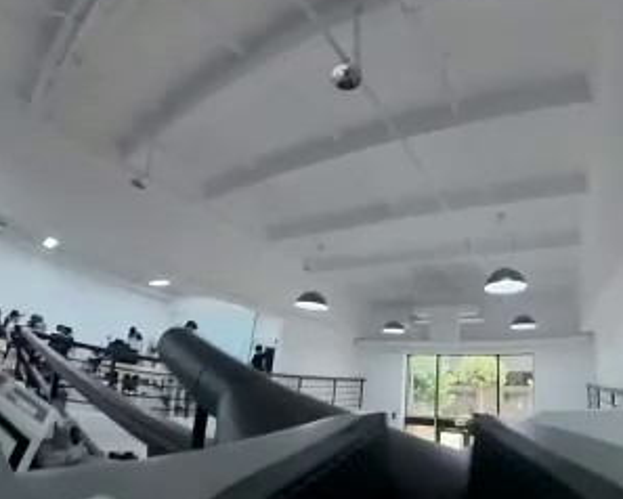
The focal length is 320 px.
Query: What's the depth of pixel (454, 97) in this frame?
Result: 269.9 centimetres.
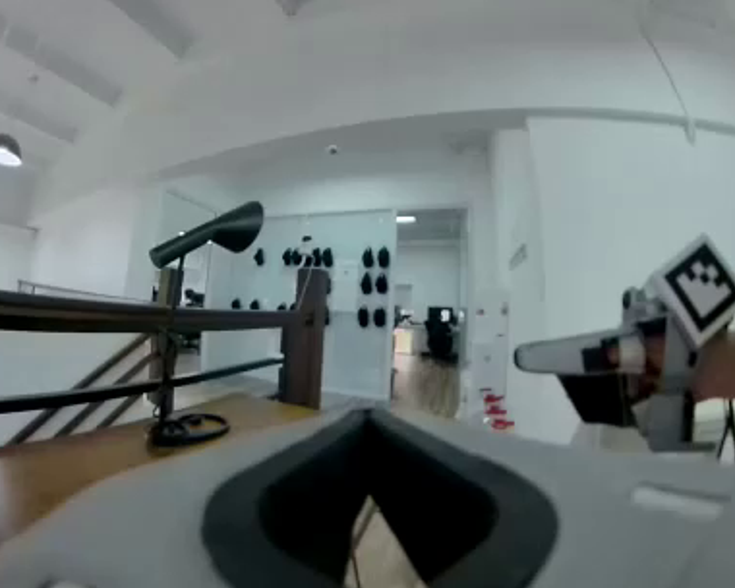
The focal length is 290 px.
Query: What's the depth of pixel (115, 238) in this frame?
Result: 276.5 centimetres.
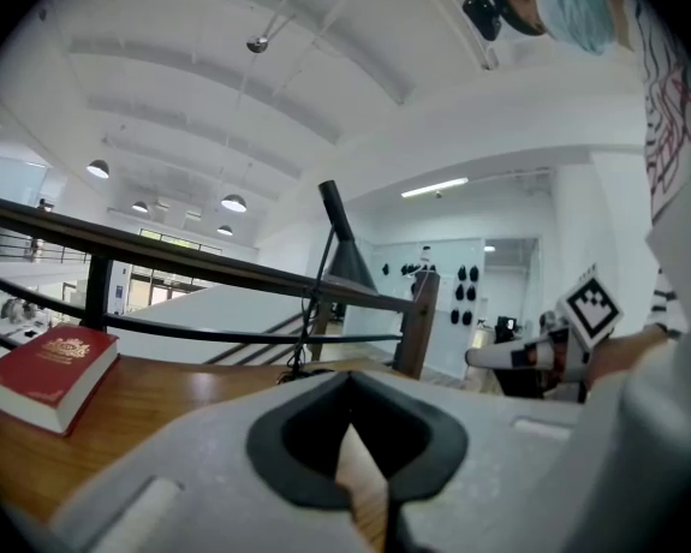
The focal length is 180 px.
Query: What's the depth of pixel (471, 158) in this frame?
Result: 114.8 centimetres.
